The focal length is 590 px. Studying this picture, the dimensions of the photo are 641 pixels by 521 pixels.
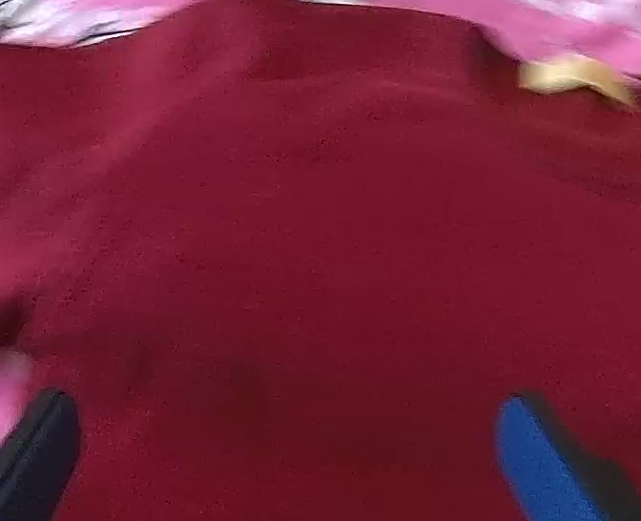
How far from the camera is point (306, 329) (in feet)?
0.56

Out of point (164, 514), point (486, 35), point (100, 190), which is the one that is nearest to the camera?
point (164, 514)

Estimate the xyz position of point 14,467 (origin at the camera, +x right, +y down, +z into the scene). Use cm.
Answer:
(-4.8, 3.3, 8.1)

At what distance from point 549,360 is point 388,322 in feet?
0.16

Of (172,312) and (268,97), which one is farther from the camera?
(268,97)

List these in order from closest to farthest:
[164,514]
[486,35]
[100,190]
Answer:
[164,514], [100,190], [486,35]

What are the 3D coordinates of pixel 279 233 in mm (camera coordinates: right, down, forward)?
(-12, -8, 182)

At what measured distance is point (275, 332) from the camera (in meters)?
0.17

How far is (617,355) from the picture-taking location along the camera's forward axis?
0.15 meters

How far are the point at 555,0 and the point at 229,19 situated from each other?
0.612ft

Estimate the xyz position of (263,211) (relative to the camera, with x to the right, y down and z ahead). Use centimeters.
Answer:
(-1.8, -1.5, 18.5)

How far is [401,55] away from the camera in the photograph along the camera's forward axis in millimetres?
235

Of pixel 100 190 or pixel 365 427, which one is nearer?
pixel 365 427

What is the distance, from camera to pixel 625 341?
6.15 inches

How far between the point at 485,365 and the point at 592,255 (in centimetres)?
5.2

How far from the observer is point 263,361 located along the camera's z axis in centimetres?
17.1

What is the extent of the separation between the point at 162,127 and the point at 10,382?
113 millimetres

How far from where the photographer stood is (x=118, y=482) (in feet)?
0.55

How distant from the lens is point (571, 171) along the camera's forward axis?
19.3cm

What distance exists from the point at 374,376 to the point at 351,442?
0.02m

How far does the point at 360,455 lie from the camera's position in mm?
158

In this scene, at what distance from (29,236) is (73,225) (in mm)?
19

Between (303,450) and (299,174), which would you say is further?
(299,174)
